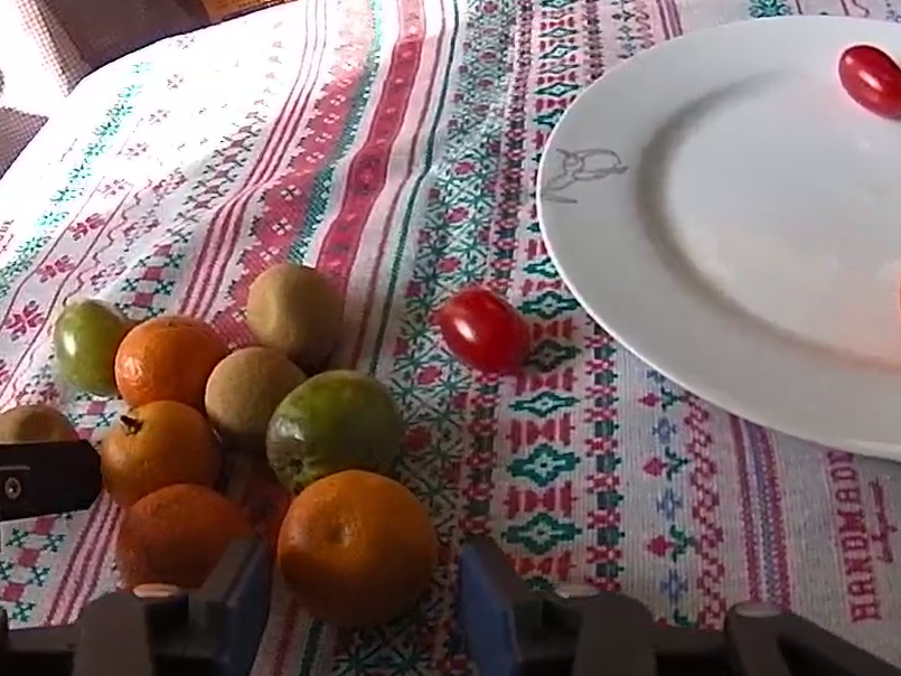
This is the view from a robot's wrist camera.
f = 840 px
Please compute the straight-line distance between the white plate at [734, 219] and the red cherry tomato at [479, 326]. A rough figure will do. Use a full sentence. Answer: The white plate at [734, 219] and the red cherry tomato at [479, 326] sit about 8 cm from each other.
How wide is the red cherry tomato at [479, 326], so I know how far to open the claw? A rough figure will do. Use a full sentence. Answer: The span of the red cherry tomato at [479, 326] from edge to edge is 3 cm.
